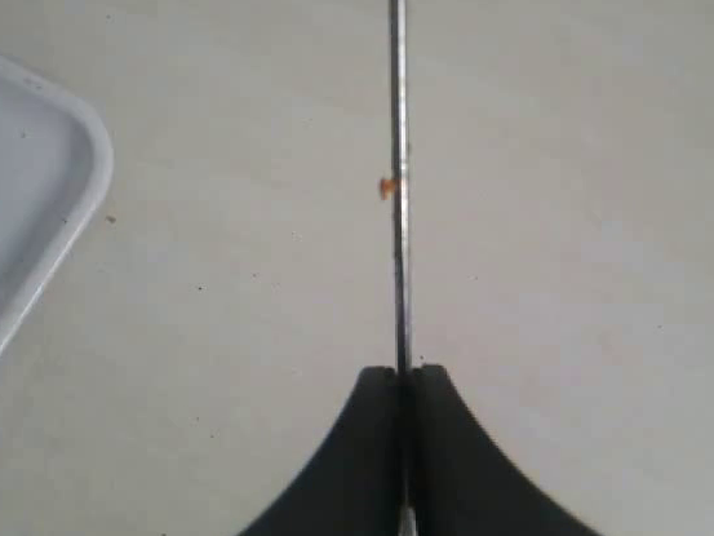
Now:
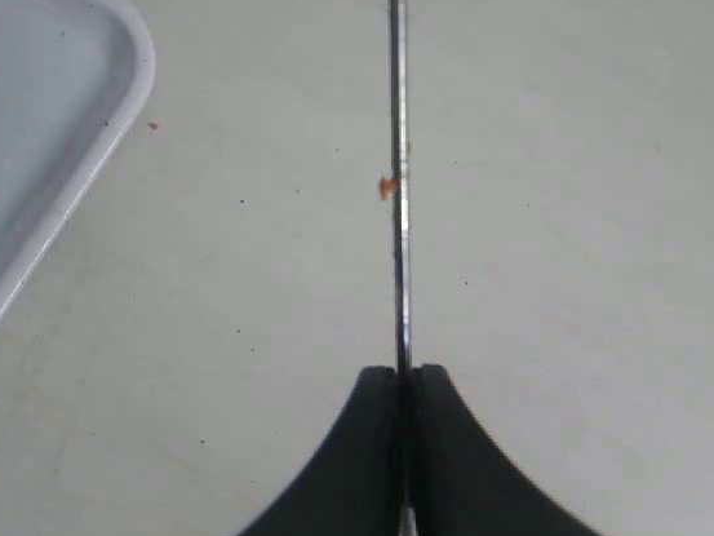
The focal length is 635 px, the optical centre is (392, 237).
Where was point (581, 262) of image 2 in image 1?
[534, 330]
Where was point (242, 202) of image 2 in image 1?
[200, 288]
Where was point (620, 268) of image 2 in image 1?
[572, 333]
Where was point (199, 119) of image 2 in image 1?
[157, 210]
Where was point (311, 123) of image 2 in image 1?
[267, 208]
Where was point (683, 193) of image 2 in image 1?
[627, 257]
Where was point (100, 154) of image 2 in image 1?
[58, 250]
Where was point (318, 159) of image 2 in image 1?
[274, 242]
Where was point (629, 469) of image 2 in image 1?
out of view
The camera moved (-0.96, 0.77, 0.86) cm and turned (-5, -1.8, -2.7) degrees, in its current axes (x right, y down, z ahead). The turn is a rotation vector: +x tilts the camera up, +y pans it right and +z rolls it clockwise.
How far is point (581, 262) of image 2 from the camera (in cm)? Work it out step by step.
In image 1: (534, 330)
Lens distortion: small
With the camera's turn undone = (534, 330) rotated by (5, 1.8, 2.7) degrees = (550, 281)
Disparity in x = 550 − 581 = -31 px
Pixels from centre = 550 − 392 = 158 px
Depth = (focal length × move right − pixels from centre × move ahead) / disparity = (635 × (-0.96) − 158 × 0.86) / (-31) = (-609.6 − 135.88) / (-31) = -745.48 / (-31) = 24.0 cm
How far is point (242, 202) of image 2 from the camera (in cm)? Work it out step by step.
In image 1: (200, 288)
Lens distortion: small
With the camera's turn undone = (200, 288) rotated by (5, 1.8, 2.7) degrees = (221, 224)
Disparity in y = 224 − 202 = 22 px
Pixels from centre = 224 − 237 = -13 px
Depth = (focal length × move down − pixels from centre × move ahead) / disparity = (635 × 0.77 − (-13) × 0.86) / 22 = (488.95 − (-11.18)) / 22 = 500.13 / 22 = 22.7 cm
